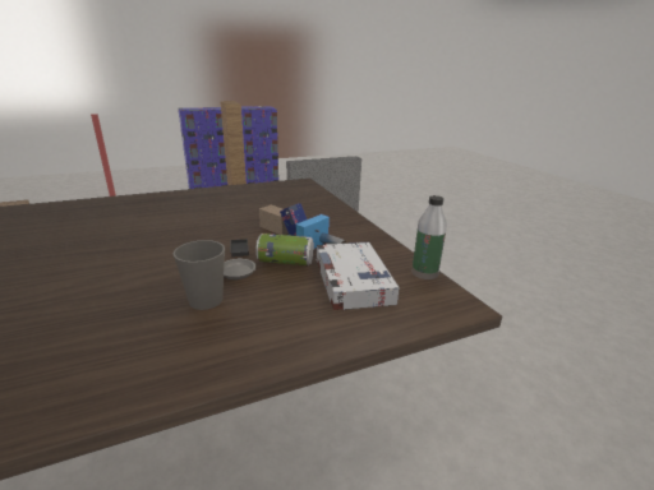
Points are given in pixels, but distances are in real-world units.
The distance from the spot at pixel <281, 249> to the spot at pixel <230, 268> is 4.9 inches.
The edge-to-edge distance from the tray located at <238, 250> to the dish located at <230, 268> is 1.5 inches.
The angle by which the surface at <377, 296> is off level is 90°.
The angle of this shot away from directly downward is 64°.
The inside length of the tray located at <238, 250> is 2.9 inches.
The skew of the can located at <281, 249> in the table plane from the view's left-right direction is 8°.
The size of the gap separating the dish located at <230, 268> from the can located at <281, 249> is 0.5 inches.
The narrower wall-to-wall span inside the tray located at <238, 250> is 1.5 inches.
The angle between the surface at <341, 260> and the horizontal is 0°.
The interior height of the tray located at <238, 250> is 0.4 inches.
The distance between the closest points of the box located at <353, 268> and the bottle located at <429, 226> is 3.1 inches.
